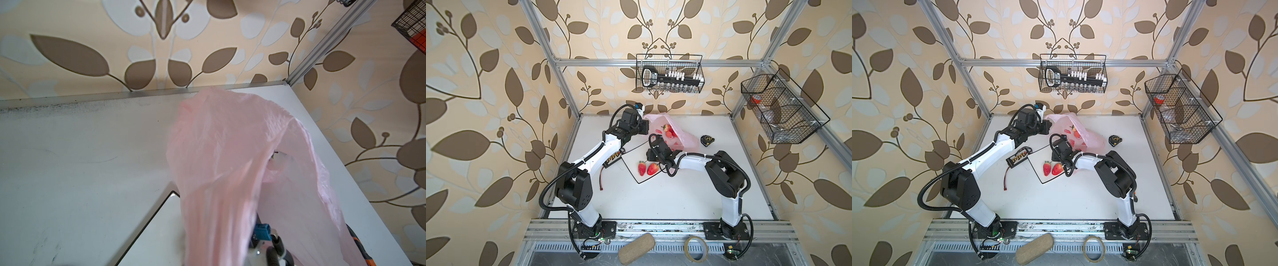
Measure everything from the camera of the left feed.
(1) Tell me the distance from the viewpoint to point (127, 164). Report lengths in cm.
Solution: 31
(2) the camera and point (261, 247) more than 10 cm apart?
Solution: No.
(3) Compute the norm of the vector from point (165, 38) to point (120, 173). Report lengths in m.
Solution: 0.29
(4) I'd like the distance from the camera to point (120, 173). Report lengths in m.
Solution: 0.30
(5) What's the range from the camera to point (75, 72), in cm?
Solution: 31
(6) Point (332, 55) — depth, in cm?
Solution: 57
